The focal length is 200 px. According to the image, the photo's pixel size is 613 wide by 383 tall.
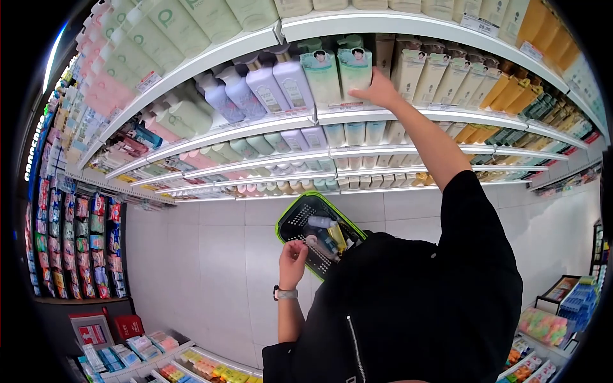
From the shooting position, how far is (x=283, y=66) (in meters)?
0.391

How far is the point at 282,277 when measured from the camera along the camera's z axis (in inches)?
19.58

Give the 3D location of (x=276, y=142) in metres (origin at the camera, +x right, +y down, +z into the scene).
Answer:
(-0.156, -0.211, 0.762)

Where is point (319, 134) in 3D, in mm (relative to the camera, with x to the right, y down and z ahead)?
(13, -230, 723)

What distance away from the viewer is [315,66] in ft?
1.252

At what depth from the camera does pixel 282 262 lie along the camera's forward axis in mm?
512

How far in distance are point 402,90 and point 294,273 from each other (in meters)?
0.577

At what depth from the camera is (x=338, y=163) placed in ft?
3.503

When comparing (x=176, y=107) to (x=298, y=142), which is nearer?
(x=176, y=107)

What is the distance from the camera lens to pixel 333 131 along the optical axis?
28.05 inches

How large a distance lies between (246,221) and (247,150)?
36.87 inches

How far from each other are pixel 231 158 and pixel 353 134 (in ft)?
1.827

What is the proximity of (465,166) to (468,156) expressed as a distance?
0.717 metres

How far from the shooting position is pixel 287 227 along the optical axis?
3.961ft

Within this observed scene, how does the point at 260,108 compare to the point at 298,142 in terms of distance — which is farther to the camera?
the point at 298,142

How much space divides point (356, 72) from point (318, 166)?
700mm

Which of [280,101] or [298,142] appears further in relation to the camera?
[298,142]

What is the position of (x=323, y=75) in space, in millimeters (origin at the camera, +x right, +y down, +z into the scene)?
(19, -292, 415)

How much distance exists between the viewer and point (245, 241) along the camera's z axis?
1562 mm

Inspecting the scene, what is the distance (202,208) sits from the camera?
64.99 inches

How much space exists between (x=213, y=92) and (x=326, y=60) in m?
0.334
